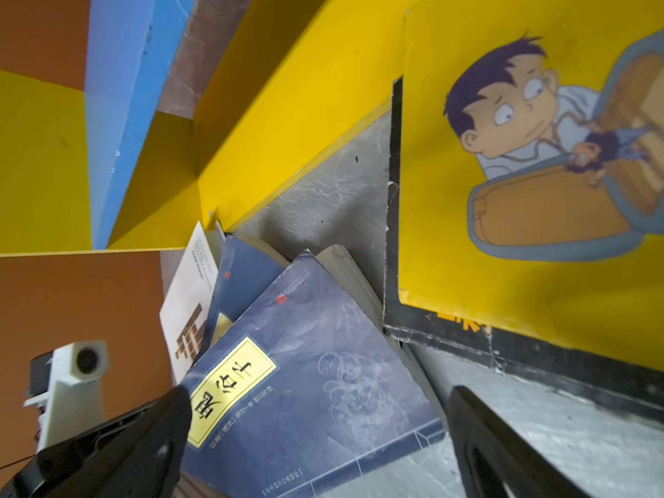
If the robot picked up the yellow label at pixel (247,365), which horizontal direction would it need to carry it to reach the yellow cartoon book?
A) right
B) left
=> A)
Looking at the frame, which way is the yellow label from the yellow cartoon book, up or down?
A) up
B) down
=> B)
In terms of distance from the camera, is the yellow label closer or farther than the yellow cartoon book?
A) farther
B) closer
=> A)
